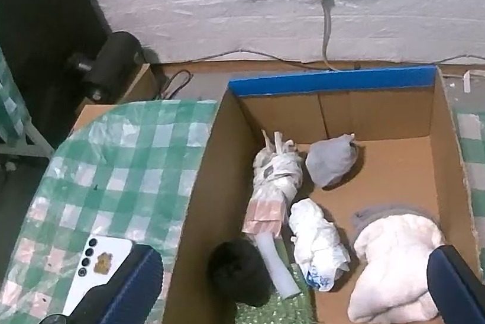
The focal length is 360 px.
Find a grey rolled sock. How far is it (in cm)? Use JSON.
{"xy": [332, 159], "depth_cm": 37.8}
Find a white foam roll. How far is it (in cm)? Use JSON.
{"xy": [277, 271], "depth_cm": 32.3}
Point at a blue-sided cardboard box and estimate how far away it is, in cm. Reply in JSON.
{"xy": [330, 88], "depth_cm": 36.7}
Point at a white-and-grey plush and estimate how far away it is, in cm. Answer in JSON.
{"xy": [393, 271], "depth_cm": 27.0}
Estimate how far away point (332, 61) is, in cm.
103.8
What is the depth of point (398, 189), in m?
0.384
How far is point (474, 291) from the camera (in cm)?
8.1
